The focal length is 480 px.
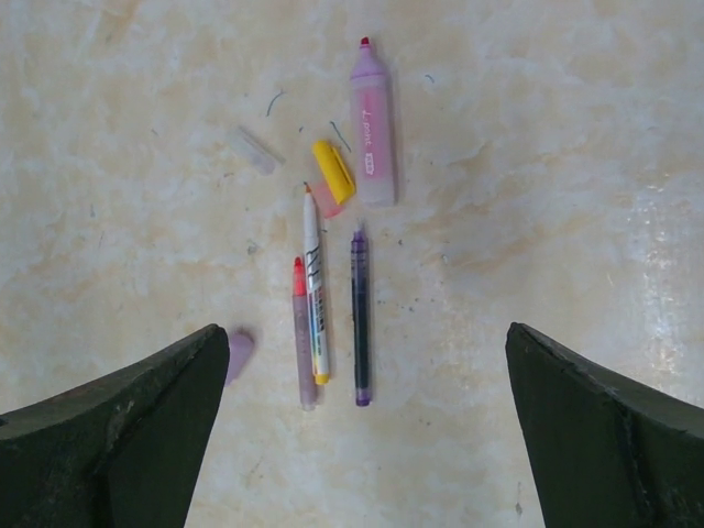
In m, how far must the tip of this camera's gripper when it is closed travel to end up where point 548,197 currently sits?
0.167

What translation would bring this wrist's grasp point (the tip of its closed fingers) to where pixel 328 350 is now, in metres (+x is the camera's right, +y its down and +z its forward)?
(-0.021, 0.038, 0.180)

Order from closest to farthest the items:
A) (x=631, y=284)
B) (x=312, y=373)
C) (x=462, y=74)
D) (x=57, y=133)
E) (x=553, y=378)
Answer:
(x=553, y=378) < (x=631, y=284) < (x=462, y=74) < (x=312, y=373) < (x=57, y=133)

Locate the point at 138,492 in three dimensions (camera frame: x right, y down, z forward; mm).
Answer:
(-42, 45, 94)

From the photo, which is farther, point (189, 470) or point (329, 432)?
point (329, 432)

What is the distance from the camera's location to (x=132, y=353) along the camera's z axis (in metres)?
0.399

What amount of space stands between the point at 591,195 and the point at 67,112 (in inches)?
15.67

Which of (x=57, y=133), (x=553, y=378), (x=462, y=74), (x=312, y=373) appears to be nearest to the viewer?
(x=553, y=378)

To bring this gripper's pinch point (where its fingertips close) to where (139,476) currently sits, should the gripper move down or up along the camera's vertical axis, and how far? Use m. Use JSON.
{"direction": "down", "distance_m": 0.020}

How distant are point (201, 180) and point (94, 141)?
0.109m

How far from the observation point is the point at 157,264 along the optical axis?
14.89 inches

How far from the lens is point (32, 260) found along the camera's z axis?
1.419 ft

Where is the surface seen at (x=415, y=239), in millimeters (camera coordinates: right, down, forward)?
(40, -15, 296)

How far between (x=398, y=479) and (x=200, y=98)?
0.982ft

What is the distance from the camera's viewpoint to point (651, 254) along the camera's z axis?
246 mm

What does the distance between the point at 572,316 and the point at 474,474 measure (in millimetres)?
120

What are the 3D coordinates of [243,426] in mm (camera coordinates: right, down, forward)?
(-81, 123, 364)

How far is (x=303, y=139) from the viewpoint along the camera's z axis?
1.044 ft

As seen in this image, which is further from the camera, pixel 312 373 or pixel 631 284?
pixel 312 373

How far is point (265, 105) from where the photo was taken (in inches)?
12.83

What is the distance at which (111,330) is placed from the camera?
15.96 inches

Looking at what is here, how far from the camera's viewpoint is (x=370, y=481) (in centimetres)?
32.7

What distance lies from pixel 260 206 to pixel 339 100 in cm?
9.1

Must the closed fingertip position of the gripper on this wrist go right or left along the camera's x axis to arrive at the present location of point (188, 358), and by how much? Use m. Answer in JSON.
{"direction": "left", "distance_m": 0.045}

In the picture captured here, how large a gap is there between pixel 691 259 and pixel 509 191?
10.1 centimetres

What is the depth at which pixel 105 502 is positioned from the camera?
0.083 meters

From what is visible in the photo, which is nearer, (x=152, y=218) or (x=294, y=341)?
(x=294, y=341)
